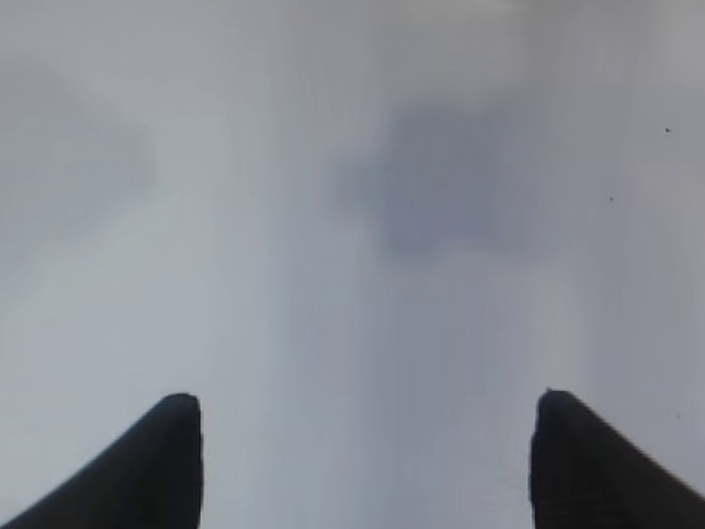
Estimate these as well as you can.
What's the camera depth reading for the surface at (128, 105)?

27.9 cm

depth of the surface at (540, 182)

30.5 cm

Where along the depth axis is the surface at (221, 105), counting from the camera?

28.4 cm

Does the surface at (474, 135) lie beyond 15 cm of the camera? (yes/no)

Yes

